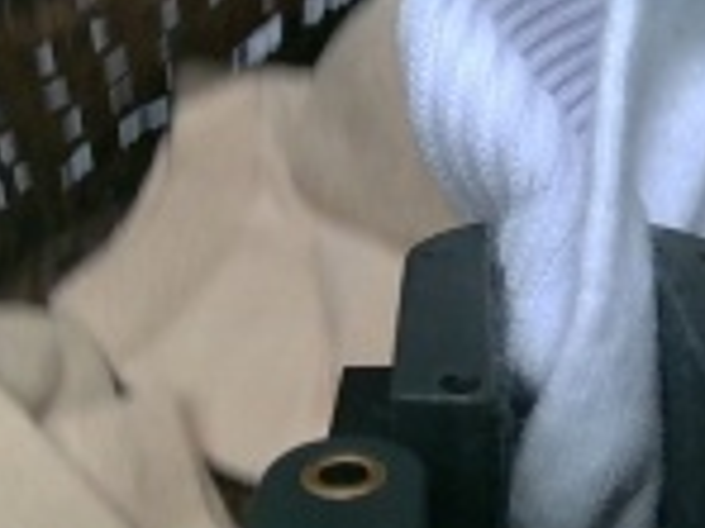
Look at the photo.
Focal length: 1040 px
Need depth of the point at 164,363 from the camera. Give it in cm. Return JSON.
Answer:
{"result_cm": 19.2}
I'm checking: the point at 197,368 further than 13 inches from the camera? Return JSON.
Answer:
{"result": false}
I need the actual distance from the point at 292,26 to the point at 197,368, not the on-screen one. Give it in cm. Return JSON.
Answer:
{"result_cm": 8.3}
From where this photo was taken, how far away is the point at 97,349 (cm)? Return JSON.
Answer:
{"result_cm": 19.2}
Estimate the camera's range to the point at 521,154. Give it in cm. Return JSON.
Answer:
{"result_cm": 10.3}
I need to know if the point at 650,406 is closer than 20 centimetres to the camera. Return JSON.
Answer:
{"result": true}
